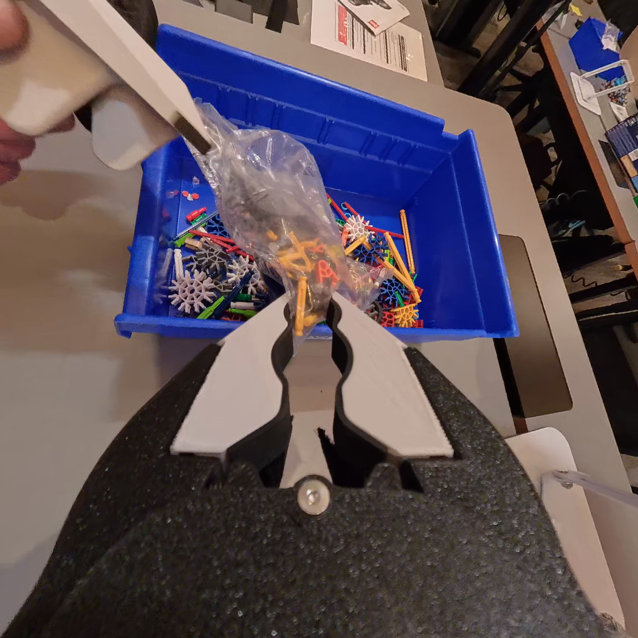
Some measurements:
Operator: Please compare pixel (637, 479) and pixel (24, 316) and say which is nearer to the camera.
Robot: pixel (24, 316)
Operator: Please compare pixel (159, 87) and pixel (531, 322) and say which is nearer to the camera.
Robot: pixel (159, 87)
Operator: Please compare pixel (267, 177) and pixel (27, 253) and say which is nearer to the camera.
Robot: pixel (267, 177)
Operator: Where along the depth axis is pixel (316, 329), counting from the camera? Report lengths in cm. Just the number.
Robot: 18.9
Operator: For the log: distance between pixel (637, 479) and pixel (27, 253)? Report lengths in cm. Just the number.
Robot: 286.2
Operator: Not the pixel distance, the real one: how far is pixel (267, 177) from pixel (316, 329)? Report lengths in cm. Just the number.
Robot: 9.7
